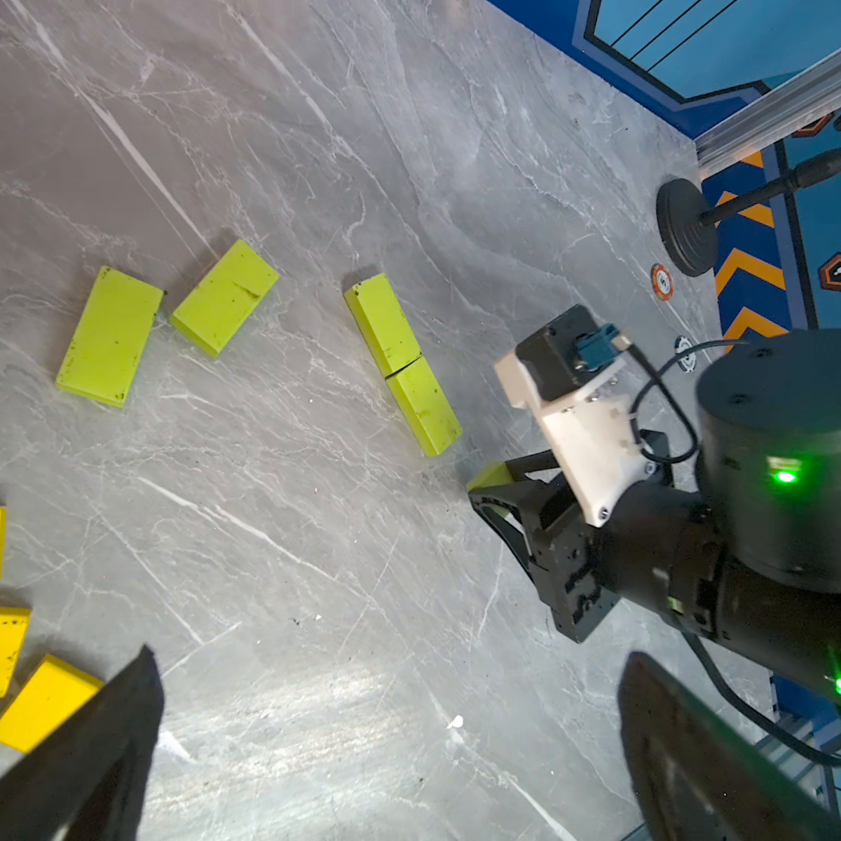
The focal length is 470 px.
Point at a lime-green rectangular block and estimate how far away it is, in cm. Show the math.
Location: (370, 299)
Endpoints: (363, 281), (404, 367)
Size in pixels = √((404 − 363)² + (367 − 281)²) = 95 px
Real size ≈ 6.0 cm
Distance from the camera = focal length × real size ÷ size in pixels = 470 × 6.0 ÷ 95 = 29.7 cm
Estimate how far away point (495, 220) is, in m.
0.41
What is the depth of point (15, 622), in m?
0.20
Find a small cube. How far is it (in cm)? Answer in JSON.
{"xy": [57, 690], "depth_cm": 20.0}
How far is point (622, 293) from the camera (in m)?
0.50
